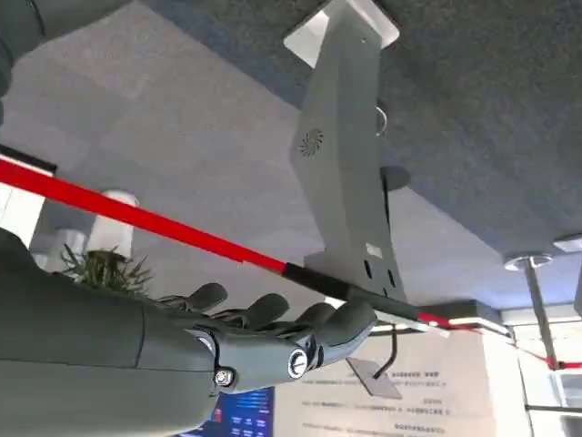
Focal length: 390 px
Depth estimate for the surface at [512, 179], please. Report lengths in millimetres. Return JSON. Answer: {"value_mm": 2374}
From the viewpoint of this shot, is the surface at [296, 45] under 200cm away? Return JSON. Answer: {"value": true}
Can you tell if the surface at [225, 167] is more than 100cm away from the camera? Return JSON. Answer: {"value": true}
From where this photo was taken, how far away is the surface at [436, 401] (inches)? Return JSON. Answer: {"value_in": 188.5}
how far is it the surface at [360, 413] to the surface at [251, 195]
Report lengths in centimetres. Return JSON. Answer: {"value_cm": 409.6}
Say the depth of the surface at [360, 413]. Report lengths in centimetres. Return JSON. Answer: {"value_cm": 537.0}
